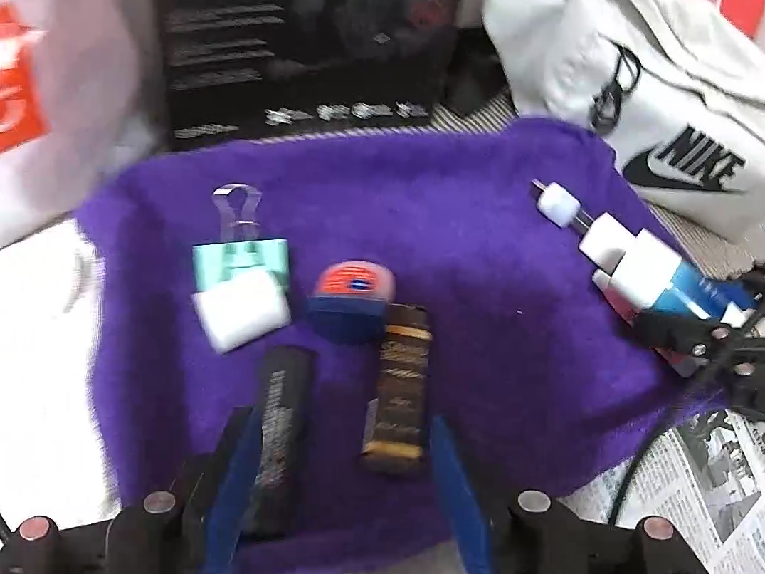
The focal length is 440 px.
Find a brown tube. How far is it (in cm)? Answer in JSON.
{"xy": [398, 389], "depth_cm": 17.7}
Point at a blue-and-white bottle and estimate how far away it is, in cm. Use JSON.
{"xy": [672, 297], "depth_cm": 16.3}
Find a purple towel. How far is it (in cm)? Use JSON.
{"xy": [424, 238], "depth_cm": 24.6}
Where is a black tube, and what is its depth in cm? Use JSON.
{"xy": [281, 424], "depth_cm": 16.3}
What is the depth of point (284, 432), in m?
0.161
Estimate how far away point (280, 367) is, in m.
0.178
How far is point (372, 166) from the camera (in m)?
0.254
